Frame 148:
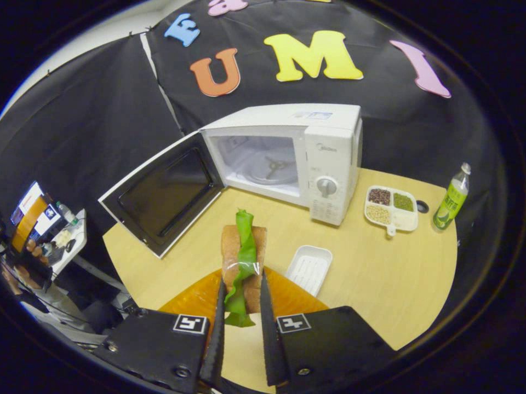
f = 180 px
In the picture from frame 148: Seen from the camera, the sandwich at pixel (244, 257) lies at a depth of 11.8 cm.
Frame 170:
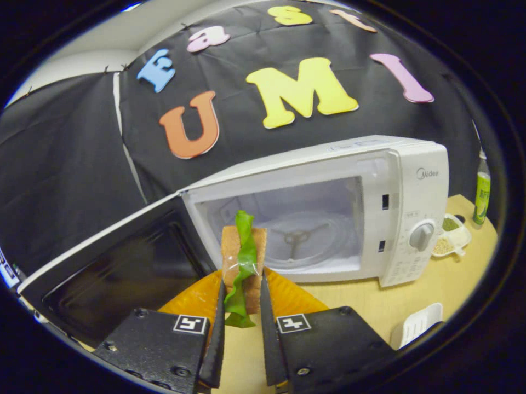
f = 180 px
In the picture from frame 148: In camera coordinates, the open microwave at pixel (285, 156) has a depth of 64.7 cm.
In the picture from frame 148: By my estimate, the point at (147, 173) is 35.0 cm from the camera.
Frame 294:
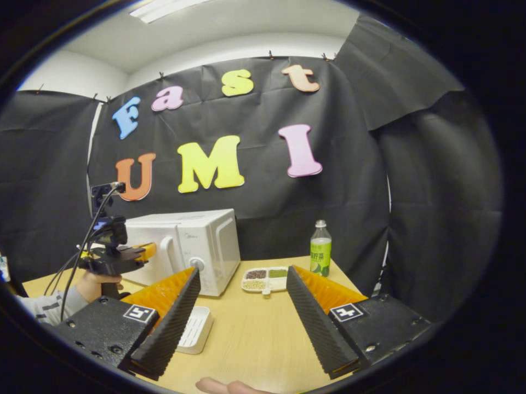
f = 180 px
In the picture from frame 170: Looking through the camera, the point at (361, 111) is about 46.9 cm away.
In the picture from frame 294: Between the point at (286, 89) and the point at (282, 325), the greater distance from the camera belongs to the point at (286, 89).
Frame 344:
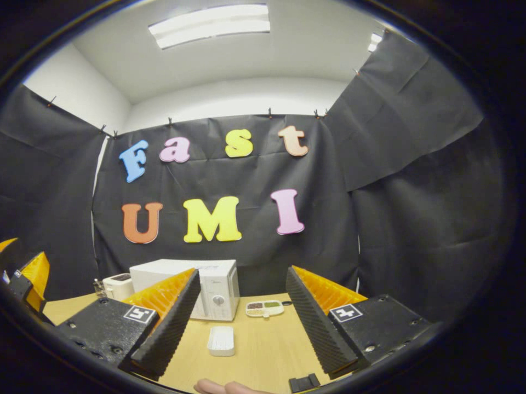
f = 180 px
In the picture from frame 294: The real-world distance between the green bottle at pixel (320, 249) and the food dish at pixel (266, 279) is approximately 20.2 cm.
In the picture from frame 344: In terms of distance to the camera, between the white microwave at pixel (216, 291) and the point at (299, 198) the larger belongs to the point at (299, 198).
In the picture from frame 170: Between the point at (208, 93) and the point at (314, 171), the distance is 63.8 cm.
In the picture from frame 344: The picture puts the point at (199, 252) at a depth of 96.6 cm.
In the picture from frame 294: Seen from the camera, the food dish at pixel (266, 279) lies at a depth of 50.5 cm.
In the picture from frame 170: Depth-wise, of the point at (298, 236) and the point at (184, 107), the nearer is the point at (298, 236).
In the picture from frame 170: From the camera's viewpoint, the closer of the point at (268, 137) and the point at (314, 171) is the point at (314, 171).
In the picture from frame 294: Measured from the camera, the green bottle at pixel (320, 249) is 46.2 cm away.
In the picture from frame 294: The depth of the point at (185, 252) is 39.9 cm.
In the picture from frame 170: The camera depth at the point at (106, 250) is 13.2 cm.
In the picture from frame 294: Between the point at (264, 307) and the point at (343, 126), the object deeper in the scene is the point at (343, 126).
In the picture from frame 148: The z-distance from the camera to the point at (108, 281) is 81.7 cm.
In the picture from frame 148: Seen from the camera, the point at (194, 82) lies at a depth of 70.0 cm.
